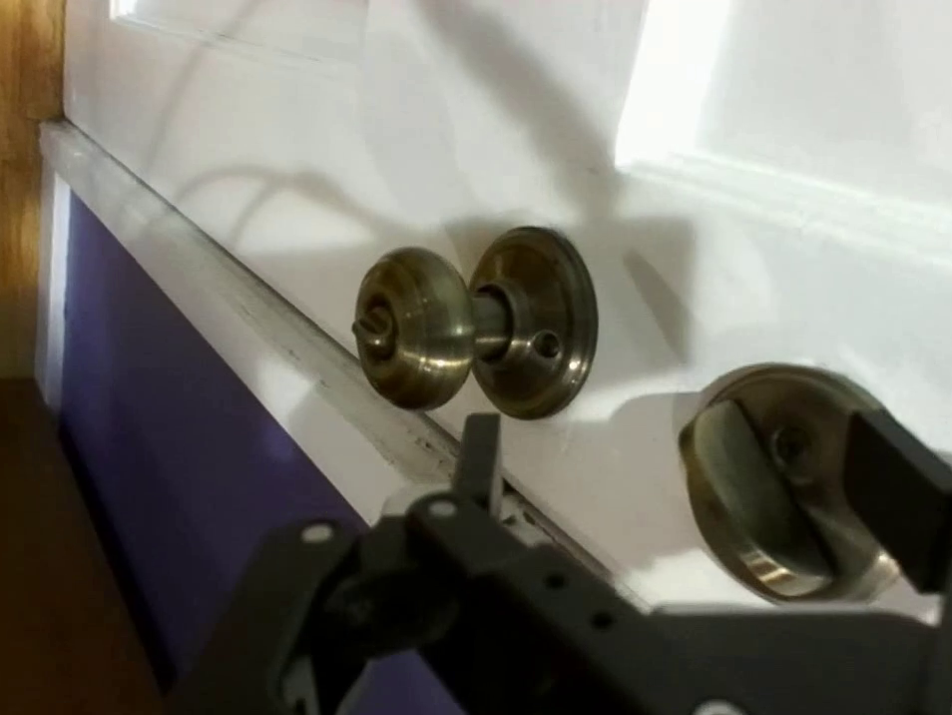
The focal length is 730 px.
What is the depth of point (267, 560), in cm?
10.5
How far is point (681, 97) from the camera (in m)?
0.23
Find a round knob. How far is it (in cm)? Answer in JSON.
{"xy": [416, 330], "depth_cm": 21.7}
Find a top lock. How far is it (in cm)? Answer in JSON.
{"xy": [762, 488], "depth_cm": 17.9}
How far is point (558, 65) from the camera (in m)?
0.25
